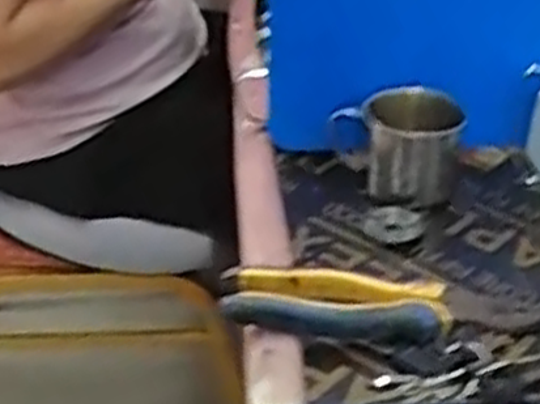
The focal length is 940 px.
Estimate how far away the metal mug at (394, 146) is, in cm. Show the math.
Edges: (328, 123), (465, 123)
Real size: about 10.3 cm
Size in pixels = 465 - 328 = 137 px
Distance = focal length * real size / size in pixels = 940 * 10.3 / 137 = 70.7 cm
